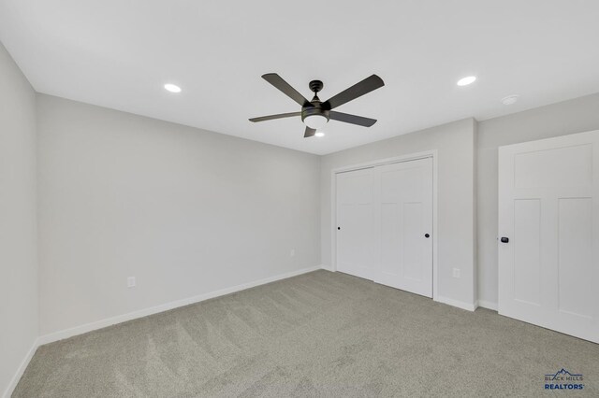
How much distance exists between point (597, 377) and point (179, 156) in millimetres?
4623

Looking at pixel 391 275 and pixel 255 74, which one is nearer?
pixel 255 74

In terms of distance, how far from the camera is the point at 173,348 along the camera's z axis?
87.0 inches

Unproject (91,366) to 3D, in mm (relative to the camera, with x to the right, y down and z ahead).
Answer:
(-1751, 1413, 1971)

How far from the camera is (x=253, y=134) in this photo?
143 inches

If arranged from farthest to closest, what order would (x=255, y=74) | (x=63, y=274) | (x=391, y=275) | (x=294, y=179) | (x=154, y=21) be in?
(x=294, y=179) > (x=391, y=275) > (x=63, y=274) > (x=255, y=74) > (x=154, y=21)

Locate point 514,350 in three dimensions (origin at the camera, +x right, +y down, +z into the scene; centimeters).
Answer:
(197, 139, 215)

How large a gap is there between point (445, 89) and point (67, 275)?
4.26m

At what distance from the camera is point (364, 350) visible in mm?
2162

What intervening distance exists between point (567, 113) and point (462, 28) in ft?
7.00

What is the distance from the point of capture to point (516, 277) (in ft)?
8.96

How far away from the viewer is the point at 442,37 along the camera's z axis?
1587 millimetres

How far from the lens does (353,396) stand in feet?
5.38

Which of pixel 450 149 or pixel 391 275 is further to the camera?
pixel 391 275

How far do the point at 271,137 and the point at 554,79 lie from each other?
3248 millimetres

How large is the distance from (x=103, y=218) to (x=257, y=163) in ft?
7.24

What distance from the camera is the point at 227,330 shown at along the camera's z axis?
2.53 m

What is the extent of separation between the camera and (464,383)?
1.76 metres

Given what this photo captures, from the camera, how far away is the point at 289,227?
14.7ft

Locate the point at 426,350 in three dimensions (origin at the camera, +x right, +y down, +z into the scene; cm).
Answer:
(117, 140, 216)

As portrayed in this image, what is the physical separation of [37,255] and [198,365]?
1.92m

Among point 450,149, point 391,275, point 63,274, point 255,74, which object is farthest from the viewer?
point 391,275
